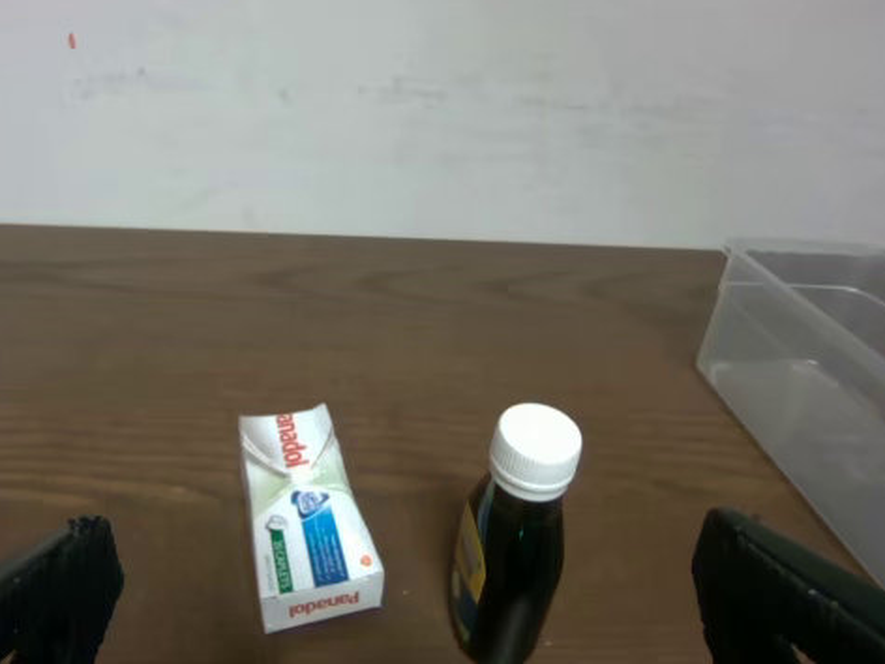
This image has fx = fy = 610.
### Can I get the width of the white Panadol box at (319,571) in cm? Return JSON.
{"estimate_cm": 4.6}

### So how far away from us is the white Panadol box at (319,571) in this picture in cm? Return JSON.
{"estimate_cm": 24.8}

